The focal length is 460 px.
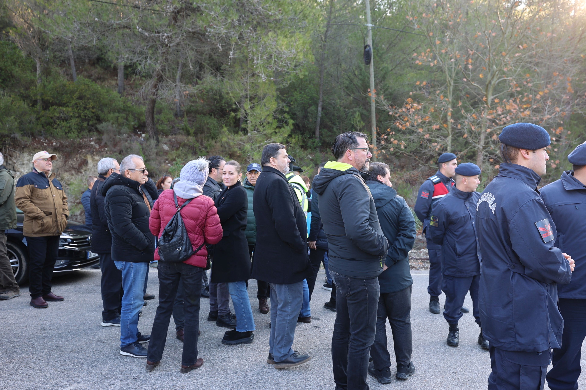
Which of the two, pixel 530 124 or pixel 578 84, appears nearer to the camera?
pixel 530 124

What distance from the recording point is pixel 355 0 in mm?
18871

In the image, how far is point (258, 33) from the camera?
14.2 m

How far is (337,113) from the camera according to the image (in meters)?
18.9

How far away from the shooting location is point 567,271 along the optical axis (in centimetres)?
246

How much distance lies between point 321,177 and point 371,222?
20.0 inches

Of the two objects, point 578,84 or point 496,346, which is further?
point 578,84

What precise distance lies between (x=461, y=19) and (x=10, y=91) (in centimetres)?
1506

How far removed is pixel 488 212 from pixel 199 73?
1456cm

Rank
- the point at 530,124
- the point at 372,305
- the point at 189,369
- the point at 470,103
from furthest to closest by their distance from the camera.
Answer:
the point at 470,103 → the point at 189,369 → the point at 372,305 → the point at 530,124

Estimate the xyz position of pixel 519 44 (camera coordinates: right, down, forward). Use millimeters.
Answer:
(6518, -4327, 13087)

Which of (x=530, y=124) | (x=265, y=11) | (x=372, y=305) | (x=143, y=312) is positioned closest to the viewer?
(x=530, y=124)

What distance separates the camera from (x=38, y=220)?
252 inches

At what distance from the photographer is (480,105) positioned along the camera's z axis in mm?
14602

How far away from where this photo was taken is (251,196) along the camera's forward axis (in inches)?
237

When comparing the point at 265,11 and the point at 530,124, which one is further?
the point at 265,11

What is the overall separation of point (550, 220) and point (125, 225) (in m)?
3.81

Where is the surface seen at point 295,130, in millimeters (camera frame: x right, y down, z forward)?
(132, -2688, 19385)

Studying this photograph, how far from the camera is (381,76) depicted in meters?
16.9

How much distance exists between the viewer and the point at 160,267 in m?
4.34

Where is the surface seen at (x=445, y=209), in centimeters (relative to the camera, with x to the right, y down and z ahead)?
(175, 17, 515)

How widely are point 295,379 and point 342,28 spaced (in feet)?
56.5

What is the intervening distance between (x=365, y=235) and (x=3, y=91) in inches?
656
